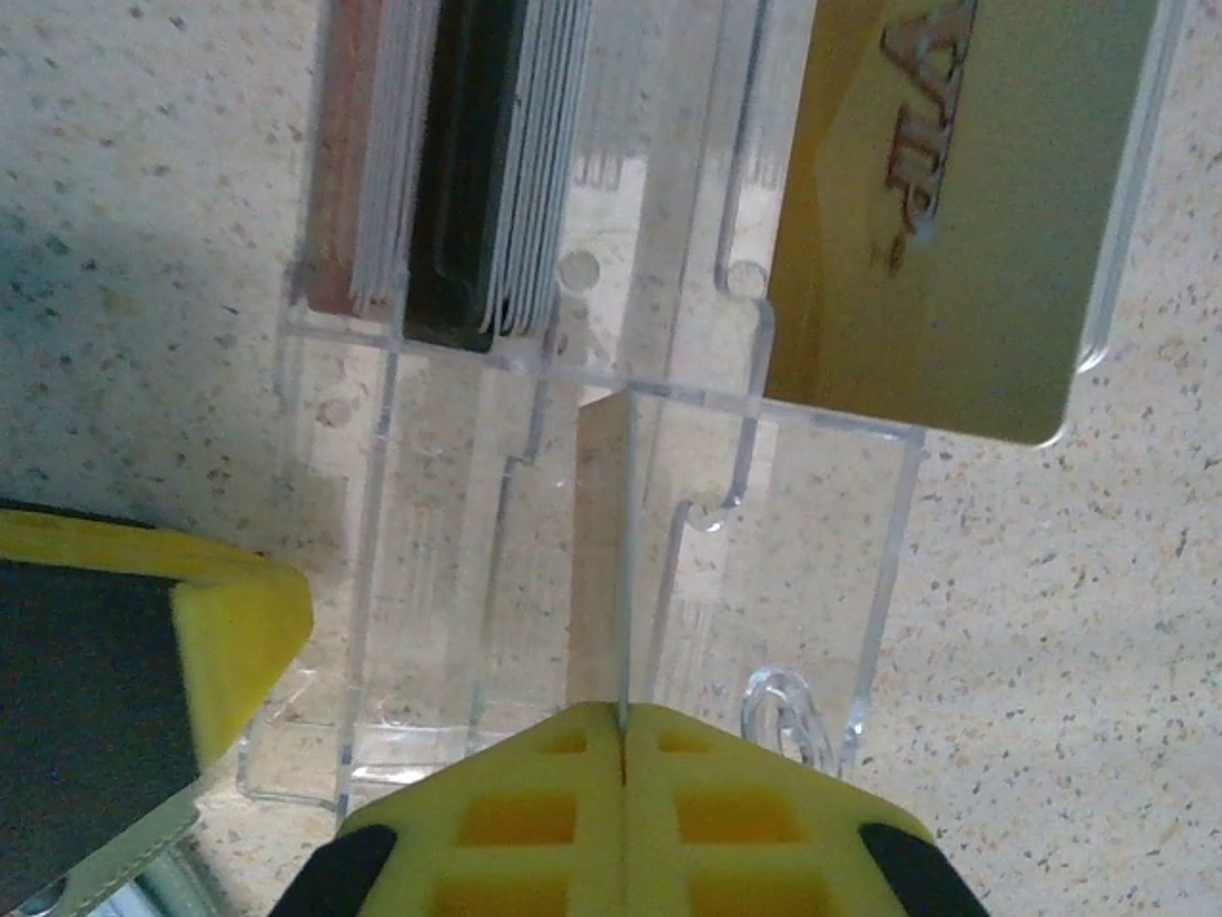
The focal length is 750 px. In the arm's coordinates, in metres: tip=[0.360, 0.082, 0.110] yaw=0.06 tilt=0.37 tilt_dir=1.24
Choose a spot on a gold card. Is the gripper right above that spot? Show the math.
Gold card: at (955, 191)
Going straight down, the gripper lands at: (565, 558)
Error right in the picture: about 0.038 m
Error up in the picture: about 0.066 m
Picture right, in the arm's axes = (cos(yaw), sin(yaw)) = (cos(0.06), sin(0.06)) = (0.998, 0.060)
Picture up, in the arm's axes = (-sin(yaw), cos(yaw)) = (-0.060, 0.998)
Move = error right * picture right + error up * picture up = 0.038 * (0.998, 0.060) + 0.066 * (-0.060, 0.998) = (0.034, 0.068) m
New position = tip + move = (0.360, 0.082) + (0.034, 0.068) = (0.394, 0.150) m
Length of the move = sqrt(0.034^2 + 0.068^2) = 0.076 m
Lined up (within 0.02 m)? 0.076 >= 0.02, so no
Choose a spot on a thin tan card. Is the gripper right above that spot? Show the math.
Thin tan card: at (606, 554)
Going straight down, the gripper lands at: (565, 558)
Error right in the picture: about -0.001 m
Error up in the picture: about 0.023 m
Picture right, in the arm's axes = (cos(yaw), sin(yaw)) = (cos(0.06), sin(0.06)) = (0.998, 0.060)
Picture up, in the arm's axes = (-sin(yaw), cos(yaw)) = (-0.060, 0.998)
Move = error right * picture right + error up * picture up = -0.001 * (0.998, 0.060) + 0.023 * (-0.060, 0.998) = (-0.002, 0.023) m
New position = tip + move = (0.360, 0.082) + (-0.002, 0.023) = (0.358, 0.105) m
Length of the move = sqrt((-0.002)^2 + 0.023^2) = 0.023 m
Lined up (within 0.02 m)? 0.023 >= 0.02, so no
